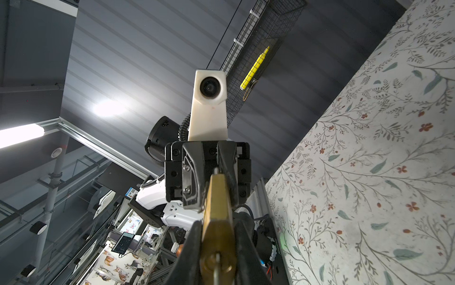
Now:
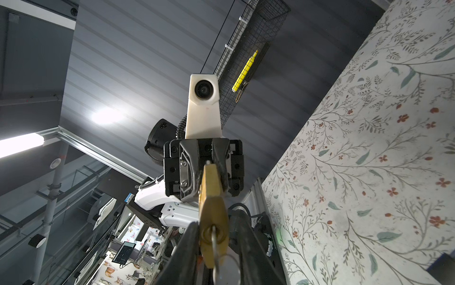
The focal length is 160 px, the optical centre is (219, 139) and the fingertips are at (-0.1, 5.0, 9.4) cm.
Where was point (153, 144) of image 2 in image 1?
[154, 143]
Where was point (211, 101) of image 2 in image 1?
[217, 100]
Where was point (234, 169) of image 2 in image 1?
[241, 174]
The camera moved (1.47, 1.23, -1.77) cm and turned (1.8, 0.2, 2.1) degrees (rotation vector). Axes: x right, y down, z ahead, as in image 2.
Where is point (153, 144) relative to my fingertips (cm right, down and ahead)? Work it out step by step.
Same point in image 1: (154, 143)
Lens distortion: small
Without the rotation = (154, 143) rotated by (-1.8, -0.2, -2.1) degrees = (154, 150)
Parallax in y = 150 − 144 = 6 px, too small to triangulate
Depth by eye ≈ 26.5 cm
Right of the camera = (x − centre x) × depth / focal length = (153 − 219) × 26.5 / 160 = -10.9 cm
Down from the camera = (y − centre y) × depth / focal length = (144 − 139) × 26.5 / 160 = 0.8 cm
From the fingertips = (right, down, depth) − fingertips = (-10.9, 0.8, 26.5) − (-0.1, 5.0, 9.4) = (-10.8, -4.2, 17.1) cm
Would closing now pinch that exact spot? no
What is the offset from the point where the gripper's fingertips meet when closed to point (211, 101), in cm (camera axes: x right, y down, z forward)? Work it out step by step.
Same point in image 1: (217, 100)
Lens distortion: small
Without the rotation = (217, 100) rotated by (-1.8, -0.2, -2.1) degrees = (215, 105)
Parallax in x = 215 − 211 = 4 px, too small to triangulate
Depth by eye ≈ 19.3 cm
Right of the camera ≈ -0.9 cm
Down from the camera ≈ -4.2 cm
From the fingertips = (right, down, depth) − fingertips = (-0.9, -4.2, 19.3) − (-0.1, 5.0, 9.4) = (-0.8, -9.2, 9.9) cm
Would closing now pinch that exact spot? no
